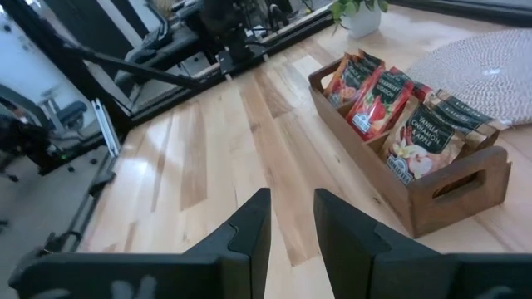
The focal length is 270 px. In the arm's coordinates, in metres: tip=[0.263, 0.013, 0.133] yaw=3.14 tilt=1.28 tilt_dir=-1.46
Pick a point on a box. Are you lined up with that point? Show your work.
Box: pixel (416, 149)
Going straight down, the gripper lands: below the image
Offset right in the image ≈ 0.086 m
Offset up in the image ≈ 0.102 m
Image right, in the arm's axes = (cos(yaw), sin(yaw)) = (cos(3.14), sin(3.14)) = (-1.000, 0.002)
Image up, in the arm's axes = (-sin(yaw), cos(yaw)) = (-0.002, -1.000)
Move = offset right × image right + offset up × image up = 0.086 × (-1.000, 0.002) + 0.102 × (-0.002, -1.000) = (-0.086, -0.102) m
Target = tip + move = (0.263, 0.013) + (-0.086, -0.102) = (0.177, -0.089) m
Distance to move = √((-0.086)² + (-0.102)²) = 0.133 m
Lined up (within 0.02 m)? 0.133 ≥ 0.02, so no
